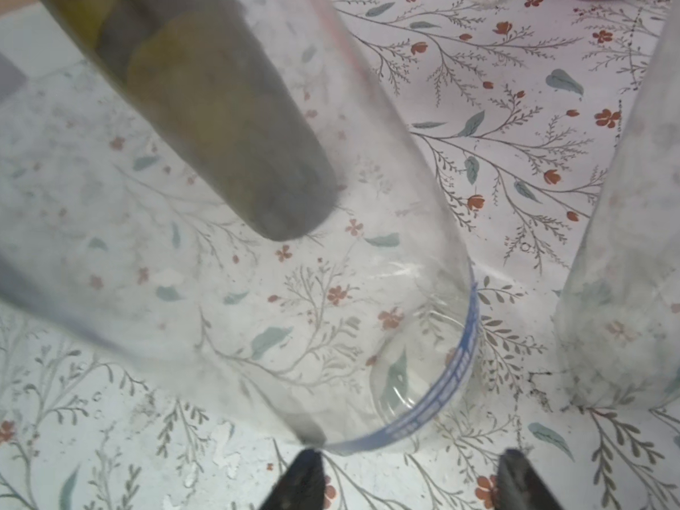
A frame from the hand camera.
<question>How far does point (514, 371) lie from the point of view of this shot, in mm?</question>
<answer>The camera is 198 millimeters from point (514, 371).</answer>
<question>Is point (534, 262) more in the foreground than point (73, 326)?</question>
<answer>yes</answer>
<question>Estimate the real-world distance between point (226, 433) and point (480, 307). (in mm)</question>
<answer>It's about 169 millimeters.</answer>
